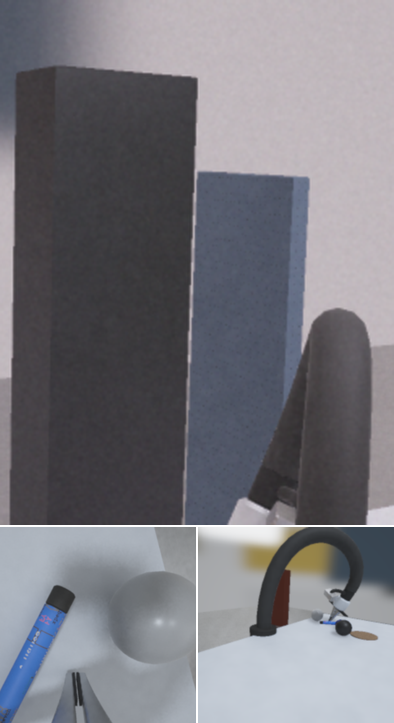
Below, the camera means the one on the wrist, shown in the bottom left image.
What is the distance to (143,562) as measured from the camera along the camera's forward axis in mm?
160

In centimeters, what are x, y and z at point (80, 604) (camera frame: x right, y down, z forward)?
(-1.2, -1.4, 13.6)

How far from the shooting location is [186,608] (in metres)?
0.108

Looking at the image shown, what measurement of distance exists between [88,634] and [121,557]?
58 millimetres

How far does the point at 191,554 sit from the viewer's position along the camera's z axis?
149.3cm

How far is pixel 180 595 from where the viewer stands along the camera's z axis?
0.109 metres

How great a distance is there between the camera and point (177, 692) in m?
0.217

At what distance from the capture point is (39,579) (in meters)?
0.117

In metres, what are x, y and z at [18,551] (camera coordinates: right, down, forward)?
(-0.044, -0.041, 0.108)

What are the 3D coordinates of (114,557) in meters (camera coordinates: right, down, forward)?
(0.011, -0.046, 0.144)

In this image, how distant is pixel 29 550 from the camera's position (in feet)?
0.364

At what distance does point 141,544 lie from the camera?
155 mm

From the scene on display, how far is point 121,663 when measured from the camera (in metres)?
0.167
